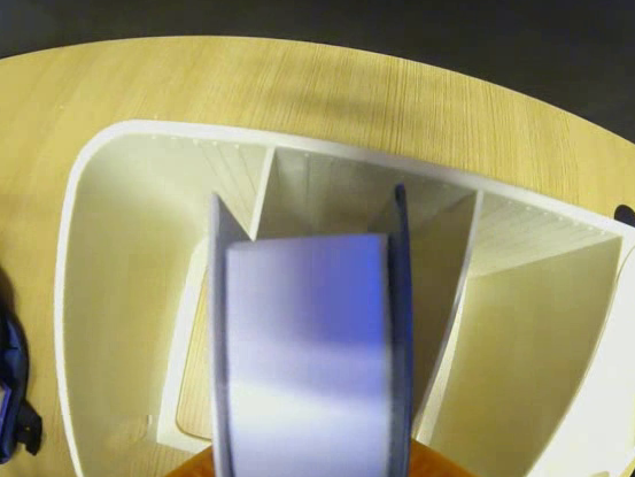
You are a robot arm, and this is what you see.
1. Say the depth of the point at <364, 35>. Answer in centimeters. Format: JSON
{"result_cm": 31}
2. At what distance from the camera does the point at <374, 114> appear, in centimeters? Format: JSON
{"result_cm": 33}
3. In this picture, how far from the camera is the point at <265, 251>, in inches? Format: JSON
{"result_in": 3}
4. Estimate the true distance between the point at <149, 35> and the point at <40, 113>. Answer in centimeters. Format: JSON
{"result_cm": 18}
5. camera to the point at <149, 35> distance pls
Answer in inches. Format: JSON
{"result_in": 14}
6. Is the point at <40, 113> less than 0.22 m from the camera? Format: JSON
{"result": false}
